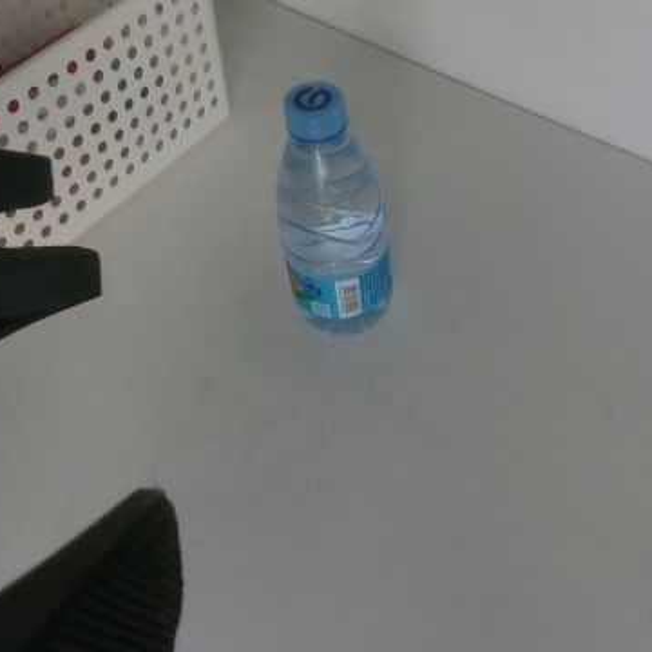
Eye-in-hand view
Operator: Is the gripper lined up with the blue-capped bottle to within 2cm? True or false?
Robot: False.
